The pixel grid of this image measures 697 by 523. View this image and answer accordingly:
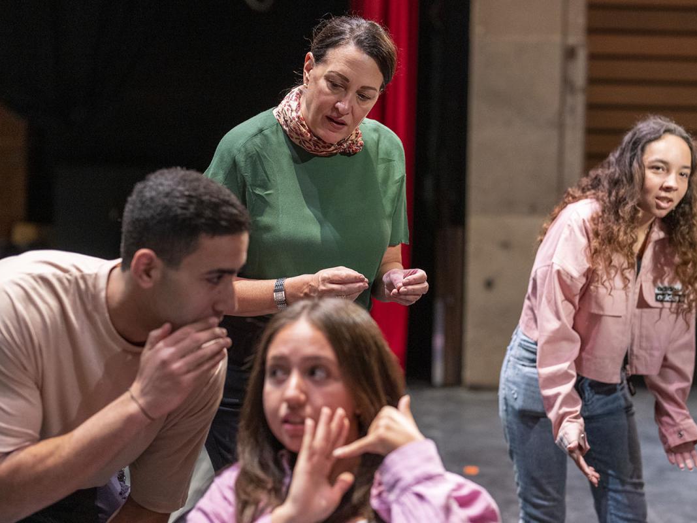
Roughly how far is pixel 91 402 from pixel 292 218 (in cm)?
67

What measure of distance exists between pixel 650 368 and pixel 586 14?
4781 millimetres

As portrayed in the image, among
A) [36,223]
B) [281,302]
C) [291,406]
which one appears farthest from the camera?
[36,223]

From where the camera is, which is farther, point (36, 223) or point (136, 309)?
point (36, 223)

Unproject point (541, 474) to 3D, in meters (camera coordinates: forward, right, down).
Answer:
(2.52, 0.49, 0.54)

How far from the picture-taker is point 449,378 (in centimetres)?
640

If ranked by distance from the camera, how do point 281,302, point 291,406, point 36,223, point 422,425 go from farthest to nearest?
1. point 36,223
2. point 422,425
3. point 281,302
4. point 291,406

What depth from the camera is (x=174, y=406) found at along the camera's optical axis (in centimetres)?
172

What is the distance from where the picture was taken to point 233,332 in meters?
2.35

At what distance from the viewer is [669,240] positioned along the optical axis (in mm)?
2627

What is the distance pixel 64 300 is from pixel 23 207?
5102 mm

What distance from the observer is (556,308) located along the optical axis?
2.43 meters

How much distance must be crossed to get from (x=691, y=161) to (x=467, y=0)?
12.8 ft

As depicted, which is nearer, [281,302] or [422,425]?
[281,302]

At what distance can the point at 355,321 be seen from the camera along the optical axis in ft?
5.60

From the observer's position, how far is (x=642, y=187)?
2.53 metres

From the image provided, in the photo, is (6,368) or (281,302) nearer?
(6,368)

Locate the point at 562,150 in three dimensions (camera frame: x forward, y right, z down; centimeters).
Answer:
(622, 134, -70)

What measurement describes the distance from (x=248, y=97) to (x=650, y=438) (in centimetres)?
307

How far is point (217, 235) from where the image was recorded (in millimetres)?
1699

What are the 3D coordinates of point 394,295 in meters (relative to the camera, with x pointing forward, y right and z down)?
(2.29, 0.11, 0.08)

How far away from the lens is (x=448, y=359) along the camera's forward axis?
638cm

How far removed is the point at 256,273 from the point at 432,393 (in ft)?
13.3
